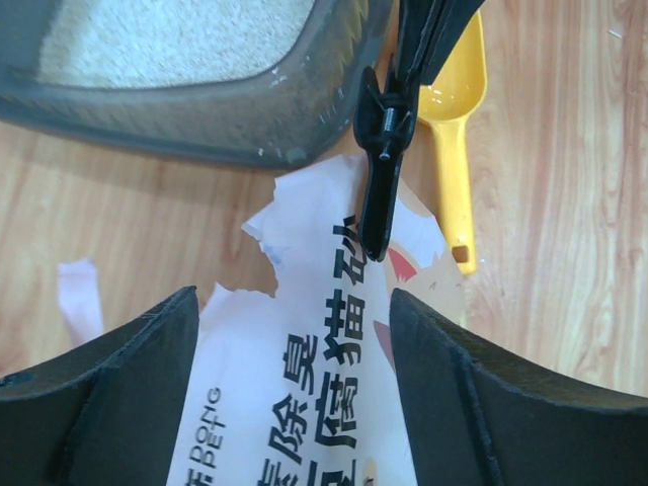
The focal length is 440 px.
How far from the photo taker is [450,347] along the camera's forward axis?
0.097 m

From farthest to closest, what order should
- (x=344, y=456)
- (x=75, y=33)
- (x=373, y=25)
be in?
(x=75, y=33), (x=373, y=25), (x=344, y=456)

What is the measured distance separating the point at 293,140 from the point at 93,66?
0.840ft

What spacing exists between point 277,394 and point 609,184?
0.307 meters

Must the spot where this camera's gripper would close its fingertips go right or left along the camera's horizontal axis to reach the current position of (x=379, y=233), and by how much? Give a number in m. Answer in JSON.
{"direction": "right", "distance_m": 0.032}

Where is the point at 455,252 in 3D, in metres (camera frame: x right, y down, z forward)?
(0.093, 0.007, 0.320)

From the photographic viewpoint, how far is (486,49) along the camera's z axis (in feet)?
1.245

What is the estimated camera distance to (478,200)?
1.152ft

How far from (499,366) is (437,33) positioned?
0.114m

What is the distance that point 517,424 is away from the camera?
66 mm

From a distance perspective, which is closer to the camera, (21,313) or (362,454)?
(362,454)

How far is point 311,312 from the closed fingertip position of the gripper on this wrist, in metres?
0.024

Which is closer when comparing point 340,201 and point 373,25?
point 340,201

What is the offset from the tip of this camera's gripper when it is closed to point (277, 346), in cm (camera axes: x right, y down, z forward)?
(-0.9, 2.4, 3.0)

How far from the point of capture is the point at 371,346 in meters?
0.189

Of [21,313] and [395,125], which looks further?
[21,313]

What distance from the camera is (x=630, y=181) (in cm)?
34.1

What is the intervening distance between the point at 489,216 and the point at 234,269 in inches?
8.18

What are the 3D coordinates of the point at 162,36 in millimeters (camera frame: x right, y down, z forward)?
(-155, -197, 410)

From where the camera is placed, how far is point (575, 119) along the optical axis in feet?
1.171

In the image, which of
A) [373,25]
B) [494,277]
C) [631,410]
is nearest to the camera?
[631,410]

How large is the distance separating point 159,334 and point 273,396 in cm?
8.4

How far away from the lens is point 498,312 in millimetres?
331

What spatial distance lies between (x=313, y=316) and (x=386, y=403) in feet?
0.185

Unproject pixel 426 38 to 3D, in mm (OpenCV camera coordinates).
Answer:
(35, -71, 154)

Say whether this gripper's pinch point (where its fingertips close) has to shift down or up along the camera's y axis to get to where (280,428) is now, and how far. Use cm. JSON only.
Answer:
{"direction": "down", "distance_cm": 5.3}

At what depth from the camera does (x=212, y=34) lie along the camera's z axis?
0.405 m
